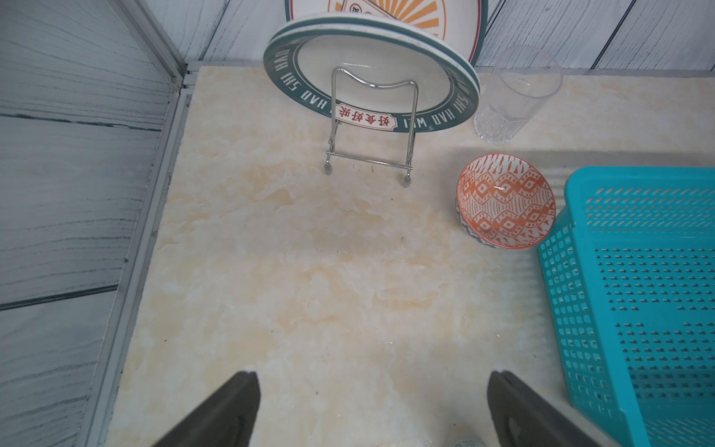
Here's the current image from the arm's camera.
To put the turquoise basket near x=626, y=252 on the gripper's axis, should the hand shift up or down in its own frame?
To aim directly at the turquoise basket near x=626, y=252, the end effector must shift, in its own frame, down.
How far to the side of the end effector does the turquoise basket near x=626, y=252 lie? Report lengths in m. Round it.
I need to move sideways to line up with the turquoise basket near x=626, y=252, and the move is 0.35 metres to the right.
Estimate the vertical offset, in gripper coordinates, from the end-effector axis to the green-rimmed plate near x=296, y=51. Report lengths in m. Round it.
The up/down move of the end effector in its own frame that lines it up with the green-rimmed plate near x=296, y=51 is 0.12 metres up.
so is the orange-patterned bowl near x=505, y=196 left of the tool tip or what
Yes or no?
No
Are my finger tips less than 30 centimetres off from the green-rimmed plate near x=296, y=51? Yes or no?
Yes
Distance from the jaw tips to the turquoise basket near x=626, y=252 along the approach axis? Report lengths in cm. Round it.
Along the gripper's pointing direction, the turquoise basket near x=626, y=252 lies ahead of the fingertips by 23 centimetres.
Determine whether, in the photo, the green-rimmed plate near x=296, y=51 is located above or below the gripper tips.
The green-rimmed plate near x=296, y=51 appears above the gripper tips in the photo.
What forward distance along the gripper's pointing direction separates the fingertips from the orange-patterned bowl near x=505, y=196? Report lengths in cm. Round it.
Depth-wise, along the approach, the orange-patterned bowl near x=505, y=196 lies in front of the fingers by 26 centimetres.
